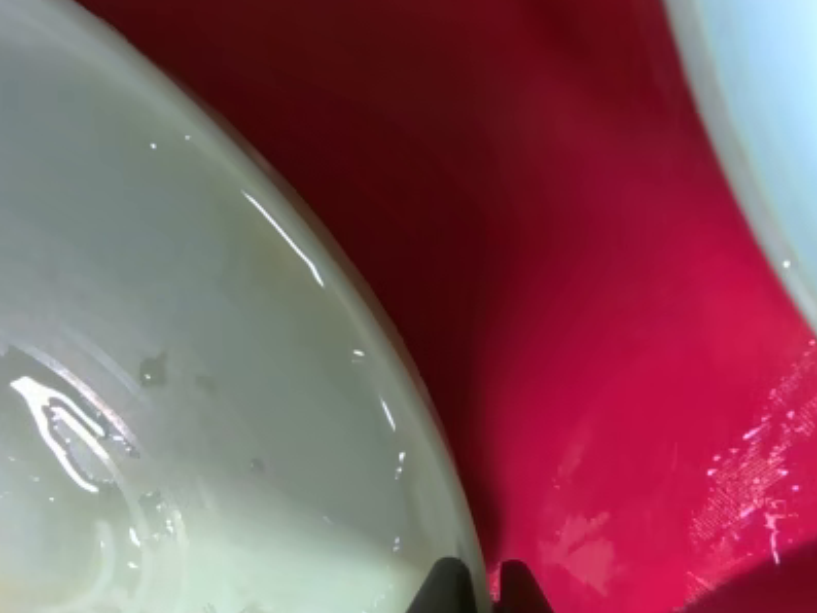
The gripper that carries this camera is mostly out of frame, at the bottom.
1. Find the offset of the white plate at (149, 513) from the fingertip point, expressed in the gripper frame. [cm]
Left: 5.4 cm; up: 0.2 cm; forward: 1.5 cm
